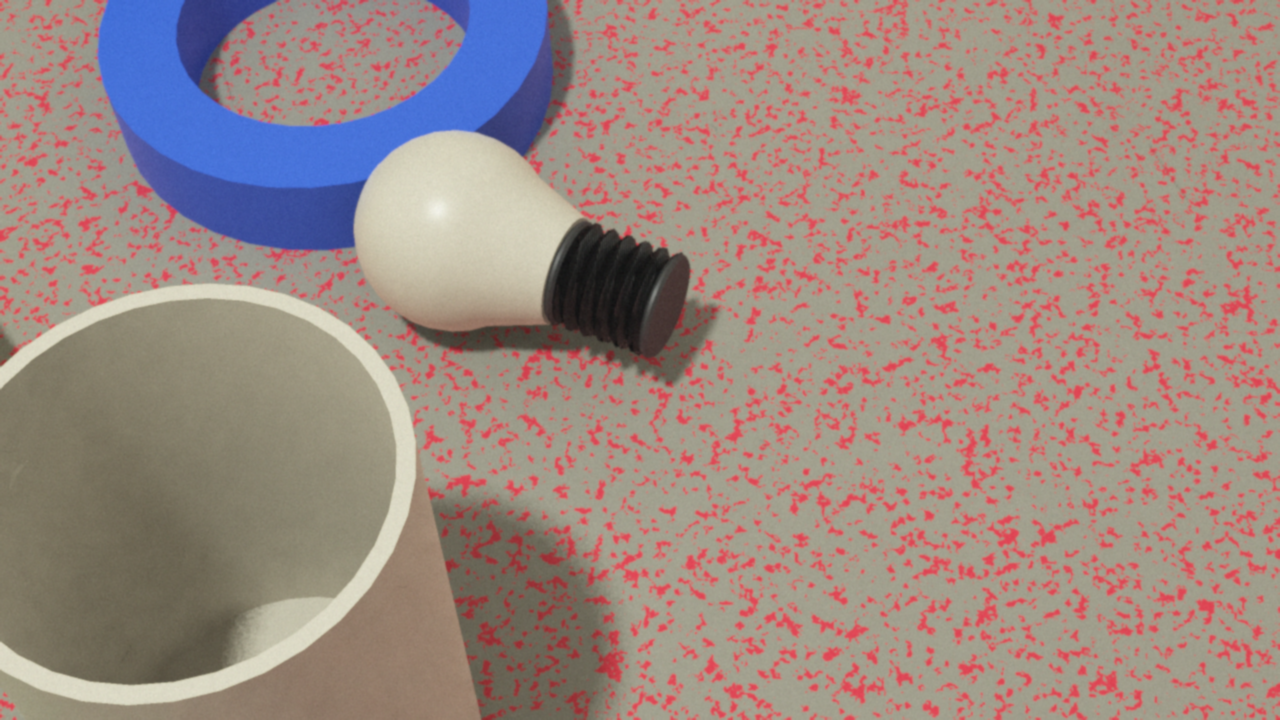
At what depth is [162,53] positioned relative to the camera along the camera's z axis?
1.470ft

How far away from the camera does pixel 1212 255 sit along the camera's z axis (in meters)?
0.433

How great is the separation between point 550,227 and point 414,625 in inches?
5.23

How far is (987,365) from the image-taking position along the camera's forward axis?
1.365 feet

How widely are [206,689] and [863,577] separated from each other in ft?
0.568

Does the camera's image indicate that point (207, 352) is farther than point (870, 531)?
No

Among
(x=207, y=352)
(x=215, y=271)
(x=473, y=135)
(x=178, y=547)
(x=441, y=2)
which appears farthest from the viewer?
(x=441, y=2)

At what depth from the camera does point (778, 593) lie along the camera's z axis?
1.255ft

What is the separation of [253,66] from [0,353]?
10.7cm

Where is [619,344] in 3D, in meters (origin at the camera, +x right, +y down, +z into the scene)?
(-0.005, -0.004, 0.398)

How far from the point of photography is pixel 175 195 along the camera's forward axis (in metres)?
0.441

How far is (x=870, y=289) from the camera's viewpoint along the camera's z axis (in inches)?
16.92

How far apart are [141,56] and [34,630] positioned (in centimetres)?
18.9

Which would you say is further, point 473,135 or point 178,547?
point 473,135

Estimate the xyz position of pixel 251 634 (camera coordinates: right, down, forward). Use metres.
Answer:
(-0.083, 0.059, 0.375)

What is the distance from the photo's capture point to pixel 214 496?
341 millimetres

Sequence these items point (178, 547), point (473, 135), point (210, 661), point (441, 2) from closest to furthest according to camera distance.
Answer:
point (178, 547) → point (210, 661) → point (473, 135) → point (441, 2)

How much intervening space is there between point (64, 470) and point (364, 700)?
0.072 metres

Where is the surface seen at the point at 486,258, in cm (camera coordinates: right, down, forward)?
(-3.4, -2.3, 39.2)

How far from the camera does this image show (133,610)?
1.143 ft

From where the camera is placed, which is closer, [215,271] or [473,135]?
[473,135]

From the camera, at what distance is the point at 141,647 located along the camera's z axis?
35.7 centimetres

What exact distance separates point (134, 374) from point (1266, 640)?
239 millimetres
